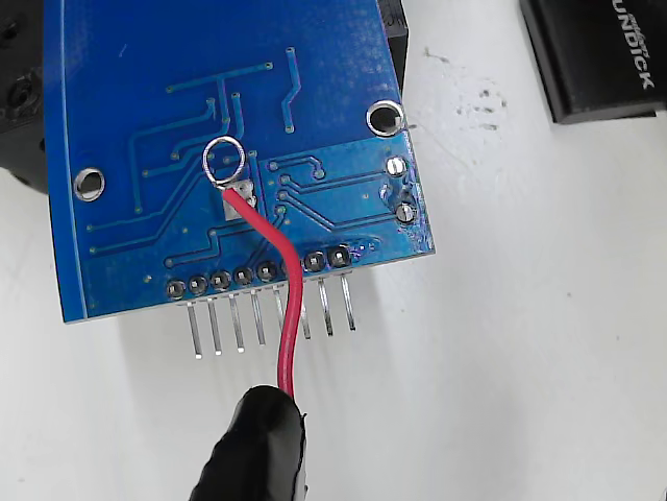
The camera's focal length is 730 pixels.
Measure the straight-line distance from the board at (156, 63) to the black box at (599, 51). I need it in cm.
~14.9 cm

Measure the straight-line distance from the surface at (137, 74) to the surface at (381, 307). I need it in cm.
~11.4 cm

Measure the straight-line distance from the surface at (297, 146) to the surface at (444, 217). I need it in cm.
~9.1 cm

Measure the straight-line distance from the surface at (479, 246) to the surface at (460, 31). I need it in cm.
~7.8 cm

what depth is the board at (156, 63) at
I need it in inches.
~6.2 in

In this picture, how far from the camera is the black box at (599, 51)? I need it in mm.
~225 mm

